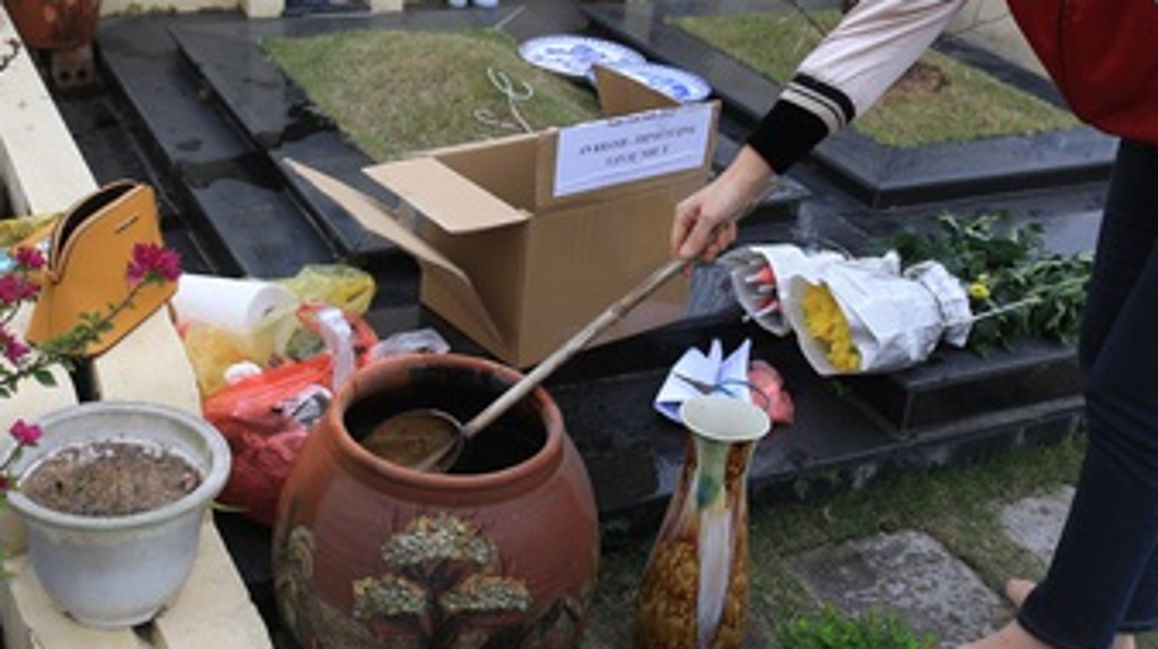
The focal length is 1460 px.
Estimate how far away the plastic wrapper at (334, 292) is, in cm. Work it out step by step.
Opposite edges: (280, 280), (374, 299)
Real size ~ 23.5 cm
Size in the image = sqrt((374 - 280)**2 + (299 - 280)**2) = 96 px
Distance = focal length * real size / size in the image = 1460 * 23.5 / 96 = 357.4 cm
